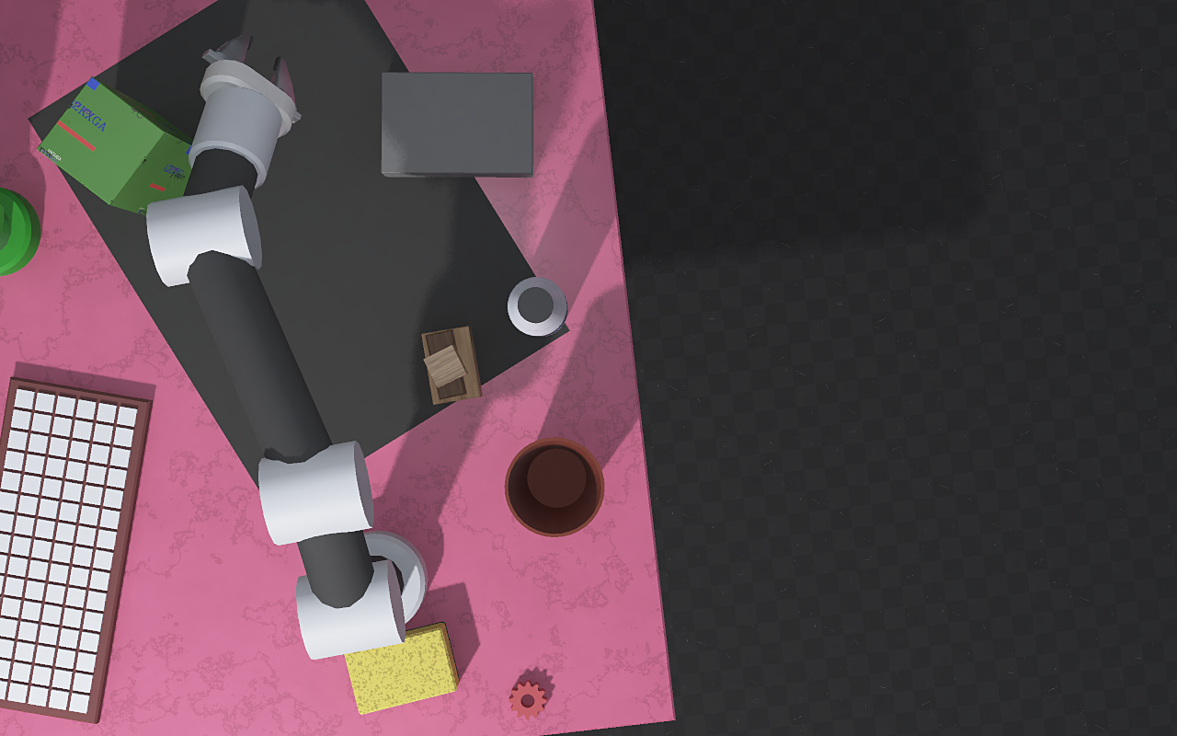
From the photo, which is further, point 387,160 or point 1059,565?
point 1059,565

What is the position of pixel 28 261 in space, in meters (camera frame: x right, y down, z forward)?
(-0.514, -0.098, 1.576)

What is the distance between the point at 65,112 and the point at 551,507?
0.55 m

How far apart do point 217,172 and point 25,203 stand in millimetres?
272

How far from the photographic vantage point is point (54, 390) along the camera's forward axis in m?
1.57

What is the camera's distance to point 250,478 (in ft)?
5.20

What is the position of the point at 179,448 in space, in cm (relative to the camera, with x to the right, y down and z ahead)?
(-37.7, 7.4, 158.4)

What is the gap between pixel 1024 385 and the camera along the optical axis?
2.21m

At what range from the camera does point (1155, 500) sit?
86.94 inches

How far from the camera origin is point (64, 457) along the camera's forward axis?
1570 mm

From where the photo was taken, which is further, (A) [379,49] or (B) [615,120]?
(B) [615,120]

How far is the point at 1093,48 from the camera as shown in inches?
86.69

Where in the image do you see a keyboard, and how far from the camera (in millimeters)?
(64, 541), 1568 millimeters

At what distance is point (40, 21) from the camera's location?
5.183 feet

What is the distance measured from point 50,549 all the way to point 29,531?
0.082 ft

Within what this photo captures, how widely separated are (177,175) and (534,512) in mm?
432

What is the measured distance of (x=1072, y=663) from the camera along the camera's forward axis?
221.1 centimetres

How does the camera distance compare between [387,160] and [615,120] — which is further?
[615,120]

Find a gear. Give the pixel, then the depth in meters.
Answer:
(521, 706), 1.574 meters
